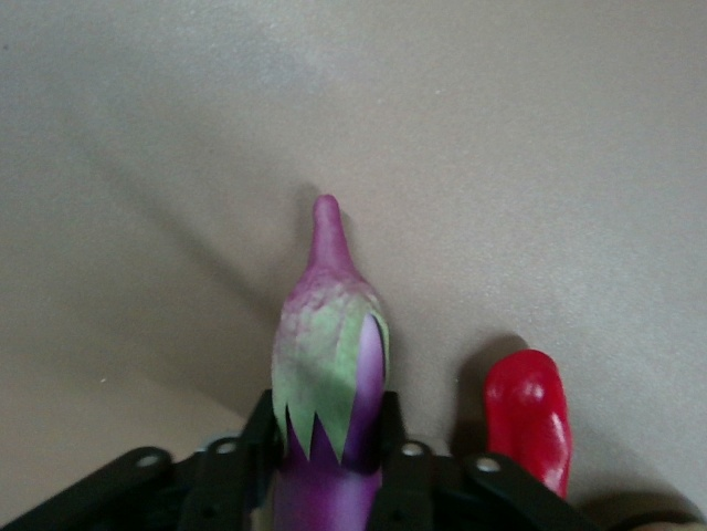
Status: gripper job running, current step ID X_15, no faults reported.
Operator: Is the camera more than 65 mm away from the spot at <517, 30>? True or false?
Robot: True.
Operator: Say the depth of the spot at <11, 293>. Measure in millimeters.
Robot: 152
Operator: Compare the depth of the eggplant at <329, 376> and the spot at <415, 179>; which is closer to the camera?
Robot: eggplant at <329, 376>
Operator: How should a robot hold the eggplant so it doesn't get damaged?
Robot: Gently, around its body
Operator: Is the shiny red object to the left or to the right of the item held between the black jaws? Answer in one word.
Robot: Right
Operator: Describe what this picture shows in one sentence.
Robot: A black gripper holds a purple eggplant with a green cap above a plain beige surface, with a shiny red object nearby.
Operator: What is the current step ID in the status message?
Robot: X_15
